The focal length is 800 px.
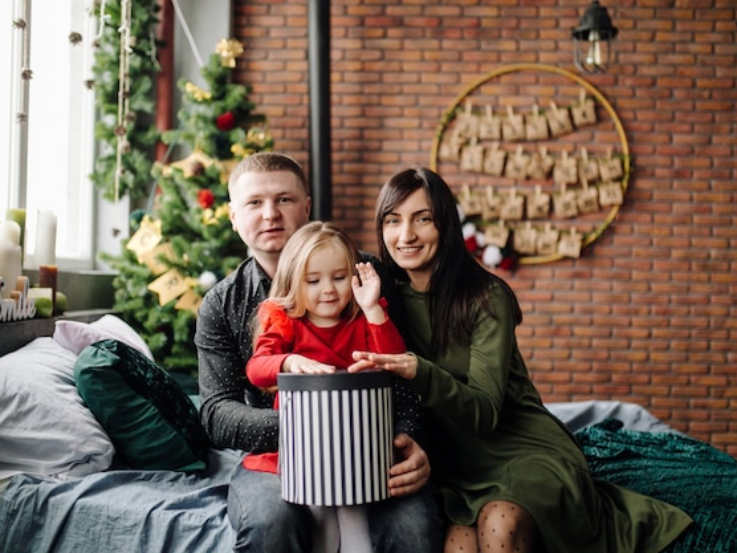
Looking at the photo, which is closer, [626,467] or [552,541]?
[552,541]

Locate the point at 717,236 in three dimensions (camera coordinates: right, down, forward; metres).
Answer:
(2.23, -0.25, 5.15)

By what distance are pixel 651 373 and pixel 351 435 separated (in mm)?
3947

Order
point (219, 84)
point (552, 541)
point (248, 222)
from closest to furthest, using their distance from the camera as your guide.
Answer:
point (552, 541)
point (248, 222)
point (219, 84)

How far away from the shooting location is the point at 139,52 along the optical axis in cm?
458

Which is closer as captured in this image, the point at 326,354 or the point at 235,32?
the point at 326,354

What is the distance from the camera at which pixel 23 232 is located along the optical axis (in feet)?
9.60

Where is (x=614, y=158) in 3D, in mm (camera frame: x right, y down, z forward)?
(1559, -748, 5107)

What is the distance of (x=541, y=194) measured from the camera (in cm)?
511

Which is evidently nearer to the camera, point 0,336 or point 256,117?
point 0,336

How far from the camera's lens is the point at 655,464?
252 centimetres

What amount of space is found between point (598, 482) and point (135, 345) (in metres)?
1.77

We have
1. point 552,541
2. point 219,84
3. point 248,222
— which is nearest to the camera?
point 552,541

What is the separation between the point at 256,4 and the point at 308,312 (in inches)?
147

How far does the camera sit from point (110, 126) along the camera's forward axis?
14.1 feet

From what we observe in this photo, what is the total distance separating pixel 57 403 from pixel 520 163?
3.67m

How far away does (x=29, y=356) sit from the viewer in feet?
7.57

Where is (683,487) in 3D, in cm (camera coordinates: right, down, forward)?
(87, 58, 222)

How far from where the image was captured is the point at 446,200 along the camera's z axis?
2127 mm

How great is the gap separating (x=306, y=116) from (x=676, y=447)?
3.19 m

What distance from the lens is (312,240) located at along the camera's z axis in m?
1.90

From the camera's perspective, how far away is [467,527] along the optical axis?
1852mm

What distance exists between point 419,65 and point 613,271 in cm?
181
